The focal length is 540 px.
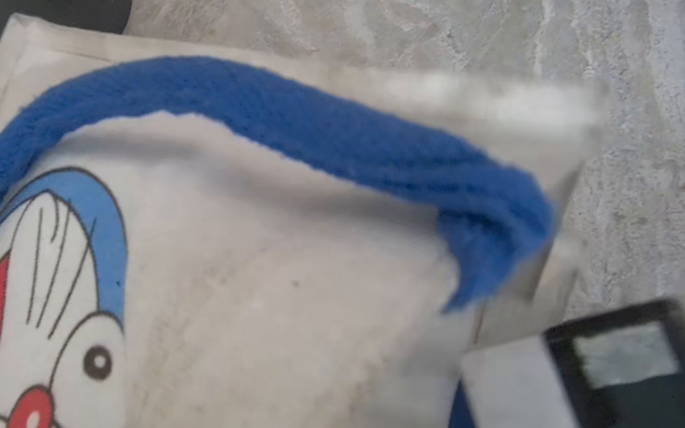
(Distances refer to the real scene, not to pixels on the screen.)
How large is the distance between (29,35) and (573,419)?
376mm

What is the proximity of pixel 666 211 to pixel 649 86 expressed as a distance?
78 mm

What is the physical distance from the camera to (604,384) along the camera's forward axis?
0.504 ft

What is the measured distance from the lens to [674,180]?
1.383 ft

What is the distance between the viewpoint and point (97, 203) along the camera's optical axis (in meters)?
0.133

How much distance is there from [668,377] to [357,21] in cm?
31.3

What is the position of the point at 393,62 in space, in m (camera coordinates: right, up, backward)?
(0.030, 0.097, -0.408)

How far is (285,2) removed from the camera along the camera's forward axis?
1.330 ft

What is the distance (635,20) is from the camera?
0.447 meters

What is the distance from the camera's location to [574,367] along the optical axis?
15.5cm

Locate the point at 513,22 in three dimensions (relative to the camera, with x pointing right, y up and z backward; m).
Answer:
(0.107, 0.121, -0.431)

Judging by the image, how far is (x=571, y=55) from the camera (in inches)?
17.02

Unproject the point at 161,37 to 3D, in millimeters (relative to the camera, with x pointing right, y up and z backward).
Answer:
(-130, 122, -382)

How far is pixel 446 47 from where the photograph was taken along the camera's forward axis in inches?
16.44

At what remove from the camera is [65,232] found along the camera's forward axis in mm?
131
